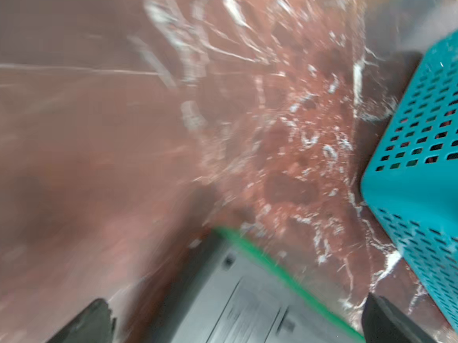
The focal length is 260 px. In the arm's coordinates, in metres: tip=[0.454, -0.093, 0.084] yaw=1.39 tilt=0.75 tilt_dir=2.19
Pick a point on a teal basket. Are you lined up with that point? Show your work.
Teal basket: at (441, 177)
Spot straight below the gripper: (197, 275)
Gap right in the picture: about 0.139 m
Gap up in the picture: about 0.042 m
Picture right, in the arm's axes = (cos(yaw), sin(yaw)) = (cos(1.39), sin(1.39)) = (0.180, 0.984)
Picture up, in the arm's axes = (-sin(yaw), cos(yaw)) = (-0.984, 0.180)
Move = gap right * picture right + gap up * picture up = 0.139 * (0.180, 0.984) + 0.042 * (-0.984, 0.180) = (-0.016, 0.144) m
Target = tip + move = (0.454, -0.093) + (-0.016, 0.144) = (0.438, 0.051) m
Length of the move = sqrt((-0.016)^2 + 0.144^2) = 0.145 m
Lined up (within 0.02 m)? 0.145 >= 0.02, so no
